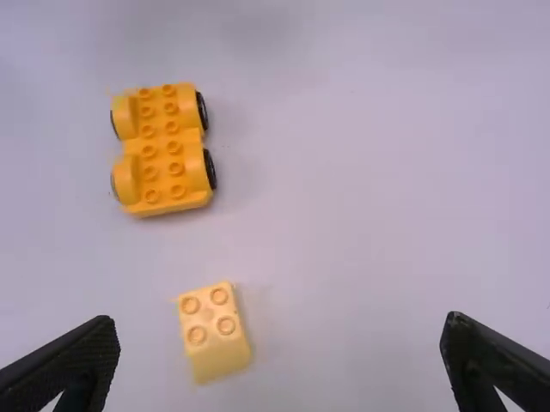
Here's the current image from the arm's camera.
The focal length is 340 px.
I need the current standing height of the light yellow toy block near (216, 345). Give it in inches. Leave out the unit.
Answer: 1.1
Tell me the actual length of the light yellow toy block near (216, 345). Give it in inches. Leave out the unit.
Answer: 1.9
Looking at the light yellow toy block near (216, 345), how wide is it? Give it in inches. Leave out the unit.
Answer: 1.2
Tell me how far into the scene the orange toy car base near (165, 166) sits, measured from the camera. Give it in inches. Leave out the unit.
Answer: 8.4
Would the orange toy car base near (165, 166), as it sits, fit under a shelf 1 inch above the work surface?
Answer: nope
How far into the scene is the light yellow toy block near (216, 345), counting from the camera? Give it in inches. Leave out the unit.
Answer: 6.7
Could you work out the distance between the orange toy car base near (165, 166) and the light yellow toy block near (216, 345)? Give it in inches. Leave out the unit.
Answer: 4.5
